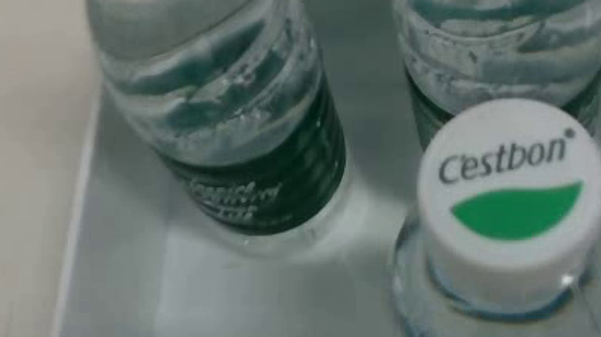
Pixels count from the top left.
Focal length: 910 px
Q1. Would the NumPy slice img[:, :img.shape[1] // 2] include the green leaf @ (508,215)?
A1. No

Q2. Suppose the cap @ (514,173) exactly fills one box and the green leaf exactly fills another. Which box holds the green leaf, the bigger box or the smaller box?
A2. The smaller box

